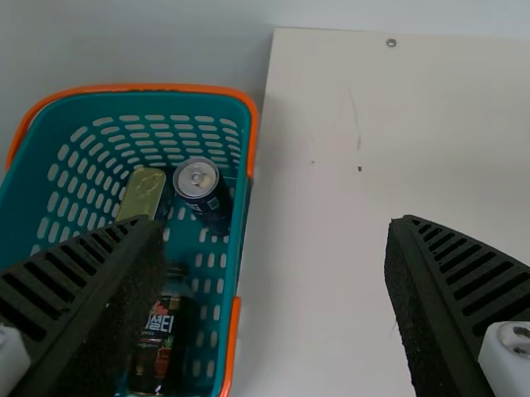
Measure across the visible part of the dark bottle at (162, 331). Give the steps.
Actual size ~ 15.9 cm
Edge pixels: (151, 395), (174, 263)
Apparent size = sqrt((174 - 151)**2 + (395 - 263)**2) = 134 px
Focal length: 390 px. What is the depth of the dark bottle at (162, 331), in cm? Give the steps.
Depth = focal length * actual size / apparent size = 390 * 15.9 / 134 = 46.3 cm
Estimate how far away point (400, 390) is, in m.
0.375
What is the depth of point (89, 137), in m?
0.521
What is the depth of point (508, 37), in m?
0.545
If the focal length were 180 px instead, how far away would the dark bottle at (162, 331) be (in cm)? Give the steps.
Depth = focal length * actual size / apparent size = 180 * 15.9 / 134 = 21.4 cm
